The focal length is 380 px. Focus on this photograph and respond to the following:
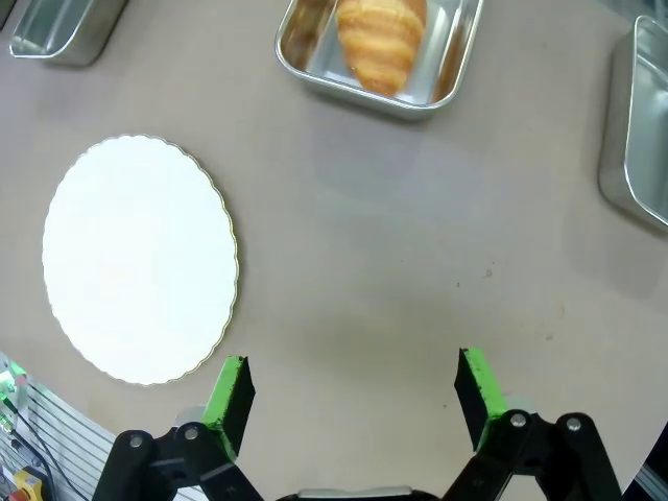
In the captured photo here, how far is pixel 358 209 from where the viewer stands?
0.286 m

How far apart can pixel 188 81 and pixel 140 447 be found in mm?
301

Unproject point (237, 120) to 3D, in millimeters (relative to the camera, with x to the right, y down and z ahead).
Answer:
(-80, -113, 289)

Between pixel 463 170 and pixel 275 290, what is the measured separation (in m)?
0.177

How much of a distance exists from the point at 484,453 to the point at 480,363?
1.67 inches

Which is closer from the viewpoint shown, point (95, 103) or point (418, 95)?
point (418, 95)

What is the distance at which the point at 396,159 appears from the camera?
280mm

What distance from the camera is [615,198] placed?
24.7cm

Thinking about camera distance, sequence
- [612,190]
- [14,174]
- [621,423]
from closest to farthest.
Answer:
[612,190], [621,423], [14,174]

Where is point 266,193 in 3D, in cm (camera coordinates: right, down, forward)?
(-5.4, -5.1, 29.1)

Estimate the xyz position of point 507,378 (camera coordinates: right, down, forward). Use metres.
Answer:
(0.147, 0.102, 0.286)

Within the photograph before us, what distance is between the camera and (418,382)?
0.293 metres

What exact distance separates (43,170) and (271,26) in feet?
0.924

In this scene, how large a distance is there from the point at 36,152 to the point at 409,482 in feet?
1.690

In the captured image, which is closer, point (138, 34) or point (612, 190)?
point (612, 190)

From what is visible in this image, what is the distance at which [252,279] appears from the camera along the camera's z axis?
298 mm

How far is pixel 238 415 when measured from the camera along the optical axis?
0.114 meters

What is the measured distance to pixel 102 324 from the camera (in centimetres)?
31.0

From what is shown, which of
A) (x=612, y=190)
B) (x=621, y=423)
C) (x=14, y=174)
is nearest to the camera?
(x=612, y=190)

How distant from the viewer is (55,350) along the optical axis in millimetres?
328

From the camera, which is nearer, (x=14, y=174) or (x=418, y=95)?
(x=418, y=95)

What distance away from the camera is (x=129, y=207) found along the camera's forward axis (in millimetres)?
299

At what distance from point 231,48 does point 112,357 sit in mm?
304
